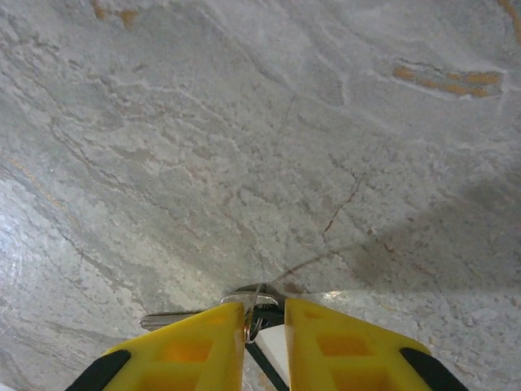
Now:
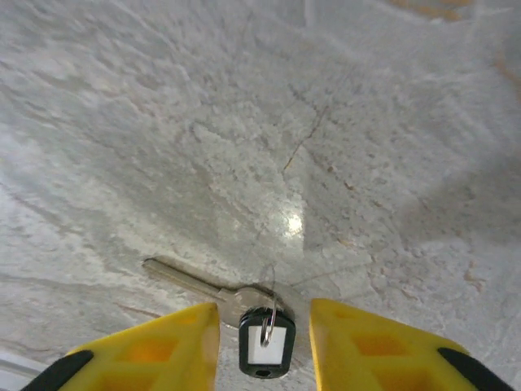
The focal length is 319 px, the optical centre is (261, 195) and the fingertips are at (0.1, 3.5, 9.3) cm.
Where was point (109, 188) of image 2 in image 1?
[161, 246]
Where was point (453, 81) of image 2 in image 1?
[488, 148]
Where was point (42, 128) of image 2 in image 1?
[110, 192]
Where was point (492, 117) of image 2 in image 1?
out of view
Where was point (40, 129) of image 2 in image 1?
[108, 193]
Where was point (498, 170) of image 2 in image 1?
out of view
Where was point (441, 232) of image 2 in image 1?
[493, 300]
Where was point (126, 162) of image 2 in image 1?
[178, 222]
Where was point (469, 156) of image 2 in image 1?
[513, 220]
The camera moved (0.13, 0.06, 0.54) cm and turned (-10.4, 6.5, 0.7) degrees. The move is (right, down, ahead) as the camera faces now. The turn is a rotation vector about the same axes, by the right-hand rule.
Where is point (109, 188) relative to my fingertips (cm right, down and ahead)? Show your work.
In image 1: (161, 246)
Lens distortion: small
Corrected for the turn = (161, 246) rotated by (10.4, -6.5, -0.7) degrees = (121, 190)
Parallax in x = 121 - 109 = 12 px
Pixels from centre = 121 - 261 = -140 px
Depth = (focal length · move right - pixels from centre · move ahead) / parallax = (319 · 0.13 - (-140) · 0.54) / 12 = (41.47 - (-75.6)) / 12 = 117.07 / 12 = 9.8 cm
Right of the camera = (x - centre x) · depth / focal length = (109 - 261) · 9.8 / 319 = -4.7 cm
Down from the camera = (y - centre y) · depth / focal length = (188 - 195) · 9.8 / 319 = -0.2 cm
From the fingertips = (right, down, depth) - fingertips = (-4.7, -0.2, 9.8) - (0.1, 3.5, 9.3) = (-4.8, -3.7, 0.5) cm
Between the fingers? no
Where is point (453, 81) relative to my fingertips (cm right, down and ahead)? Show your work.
In image 1: (488, 148)
Lens distortion: small
Corrected for the turn = (488, 148) rotated by (10.4, -6.5, -0.7) degrees = (445, 90)
Parallax in y = 90 - 81 = 9 px, too small to triangulate
Depth ≈ 7.3 cm
Right of the camera = (x - centre x) · depth / focal length = (453 - 261) · 7.3 / 319 = 4.4 cm
Down from the camera = (y - centre y) · depth / focal length = (81 - 195) · 7.3 / 319 = -2.6 cm
From the fingertips = (right, down, depth) - fingertips = (4.4, -2.6, 7.3) - (0.1, 3.5, 9.3) = (4.3, -6.1, -2.0) cm
Between the fingers? no
